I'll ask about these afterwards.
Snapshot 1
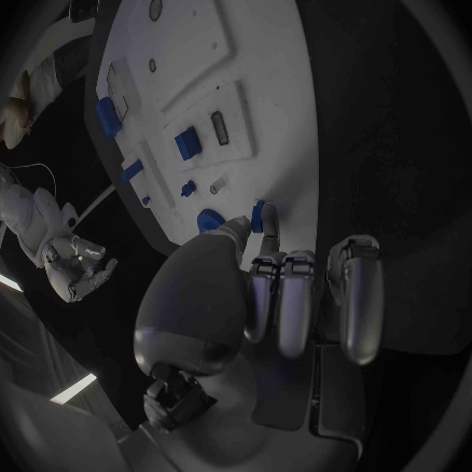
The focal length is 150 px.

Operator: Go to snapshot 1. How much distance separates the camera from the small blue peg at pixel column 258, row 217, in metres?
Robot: About 0.123 meters.
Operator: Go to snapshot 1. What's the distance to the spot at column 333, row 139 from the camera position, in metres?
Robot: 0.078 meters or so.
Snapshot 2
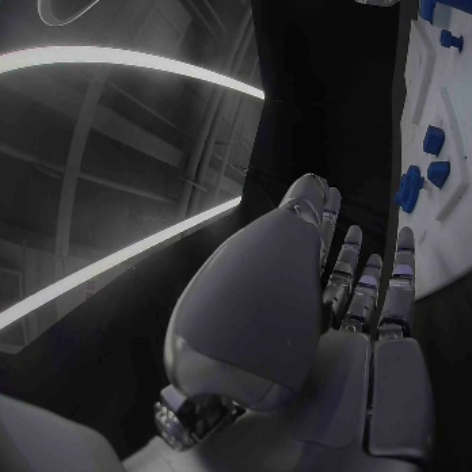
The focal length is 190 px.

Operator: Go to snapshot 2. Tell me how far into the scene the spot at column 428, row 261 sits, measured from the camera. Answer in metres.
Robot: Maybe 0.113 meters.
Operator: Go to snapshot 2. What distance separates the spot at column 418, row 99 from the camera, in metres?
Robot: Depth: 0.140 meters.
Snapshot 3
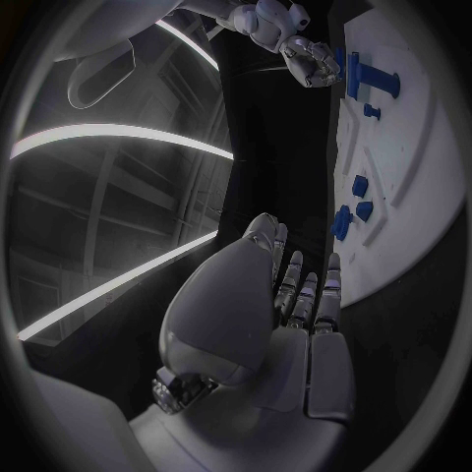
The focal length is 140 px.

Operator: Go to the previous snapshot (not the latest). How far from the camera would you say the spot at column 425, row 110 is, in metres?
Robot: It's roughly 0.134 meters from the lens.
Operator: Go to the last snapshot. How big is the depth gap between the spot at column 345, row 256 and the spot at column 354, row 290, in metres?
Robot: It's 0.056 meters farther away.
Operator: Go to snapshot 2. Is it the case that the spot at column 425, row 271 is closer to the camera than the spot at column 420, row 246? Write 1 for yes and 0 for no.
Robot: 1
